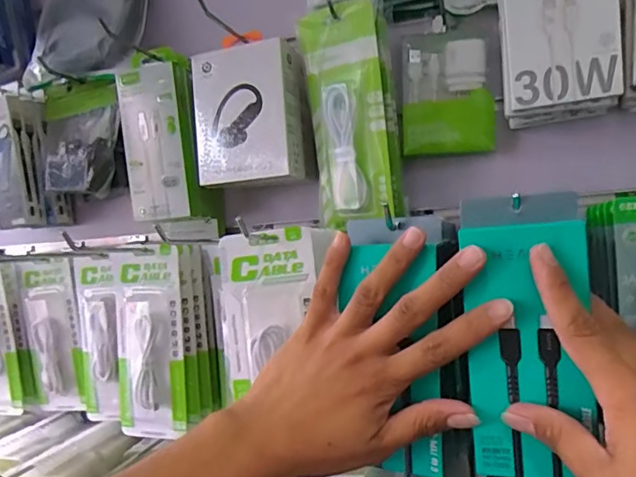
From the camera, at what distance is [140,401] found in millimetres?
502

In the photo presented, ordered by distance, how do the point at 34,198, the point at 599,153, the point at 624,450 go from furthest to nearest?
the point at 34,198 > the point at 599,153 > the point at 624,450

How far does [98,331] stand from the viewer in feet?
1.852

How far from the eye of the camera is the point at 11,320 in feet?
2.009

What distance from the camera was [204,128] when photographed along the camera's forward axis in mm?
489

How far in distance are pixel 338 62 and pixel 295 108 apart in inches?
2.38

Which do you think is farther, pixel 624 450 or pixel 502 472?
pixel 502 472

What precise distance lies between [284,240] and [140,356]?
0.224 meters

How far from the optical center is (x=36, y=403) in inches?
24.82

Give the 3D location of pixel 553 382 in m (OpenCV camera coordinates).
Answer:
(0.140, 0.086, 0.298)

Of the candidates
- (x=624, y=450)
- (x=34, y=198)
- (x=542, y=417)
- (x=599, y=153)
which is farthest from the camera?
(x=34, y=198)

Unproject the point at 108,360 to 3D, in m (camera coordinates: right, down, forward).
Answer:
(-0.230, 0.135, 0.553)

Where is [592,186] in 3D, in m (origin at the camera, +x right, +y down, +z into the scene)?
(0.260, -0.050, 0.475)

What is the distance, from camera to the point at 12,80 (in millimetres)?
588

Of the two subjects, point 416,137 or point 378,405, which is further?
point 416,137

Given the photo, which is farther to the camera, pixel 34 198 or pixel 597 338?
pixel 34 198

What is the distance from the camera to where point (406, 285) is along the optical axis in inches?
12.83

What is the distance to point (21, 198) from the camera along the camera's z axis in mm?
555

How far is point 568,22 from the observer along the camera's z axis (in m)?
0.386

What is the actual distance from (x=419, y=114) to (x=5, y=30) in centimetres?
50.8

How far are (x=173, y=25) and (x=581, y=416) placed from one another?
1.818ft

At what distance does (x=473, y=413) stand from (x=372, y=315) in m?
0.085

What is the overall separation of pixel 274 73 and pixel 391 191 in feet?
0.499
